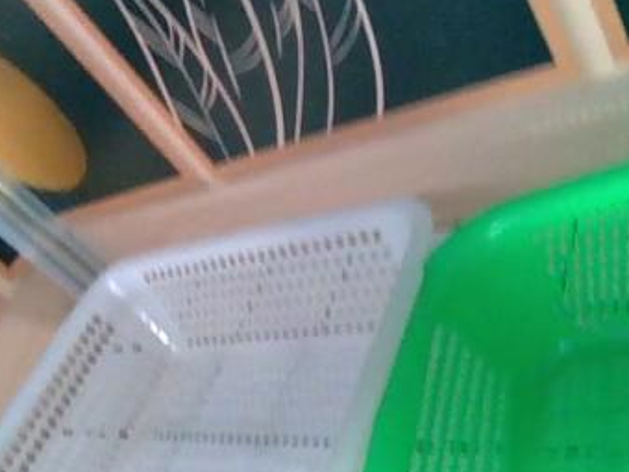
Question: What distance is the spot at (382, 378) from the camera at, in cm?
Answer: It's roughly 35.7 cm from the lens.

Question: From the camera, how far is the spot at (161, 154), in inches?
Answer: The camera is 25.9 in from the spot at (161, 154).

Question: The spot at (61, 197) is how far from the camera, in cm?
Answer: About 77.5 cm.

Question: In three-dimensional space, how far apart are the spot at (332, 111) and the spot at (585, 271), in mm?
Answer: Best guess: 225 mm.

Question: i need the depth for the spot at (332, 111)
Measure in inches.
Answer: I'd estimate 21.4 in.

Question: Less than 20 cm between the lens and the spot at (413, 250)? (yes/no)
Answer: No.

